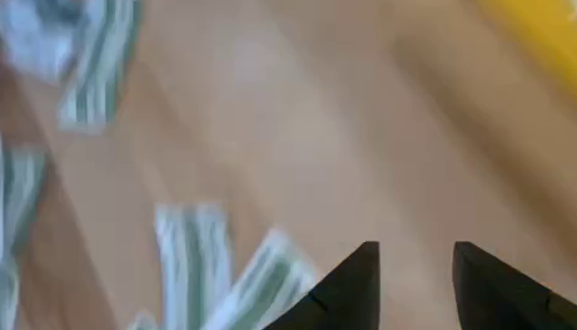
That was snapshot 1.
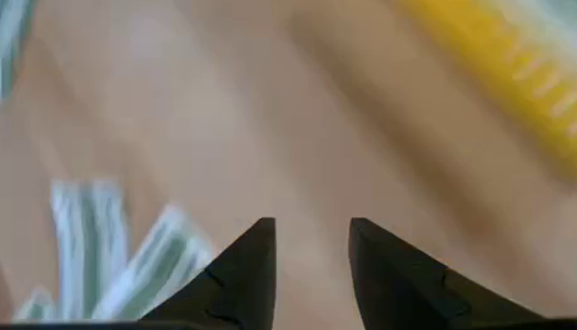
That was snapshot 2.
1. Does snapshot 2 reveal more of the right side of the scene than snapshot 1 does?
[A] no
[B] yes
[B]
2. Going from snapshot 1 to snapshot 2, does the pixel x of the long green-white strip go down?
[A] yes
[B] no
[A]
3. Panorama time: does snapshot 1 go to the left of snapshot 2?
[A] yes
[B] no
[A]
